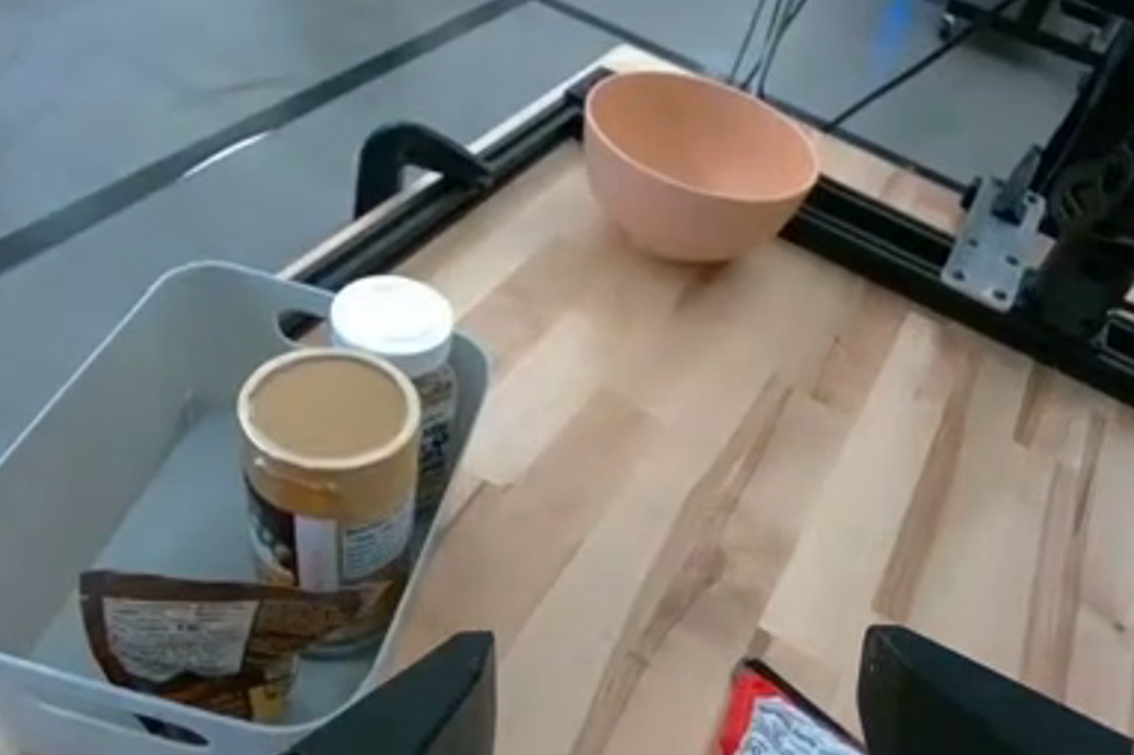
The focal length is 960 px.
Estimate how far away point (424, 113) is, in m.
2.361
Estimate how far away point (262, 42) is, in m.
2.439
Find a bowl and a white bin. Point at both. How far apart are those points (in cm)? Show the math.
Bowl: at (682, 214), depth: about 55.8 cm
White bin: at (108, 492), depth: about 37.6 cm
Difference across the image: about 29.3 cm
Depth difference = 55.8 - 37.6 = 18.2 cm
Total distance = sqrt(difference across the image^2 + depth difference^2) = sqrt(29.3^2 + 18.2^2) = 34.5 cm
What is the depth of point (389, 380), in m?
0.327
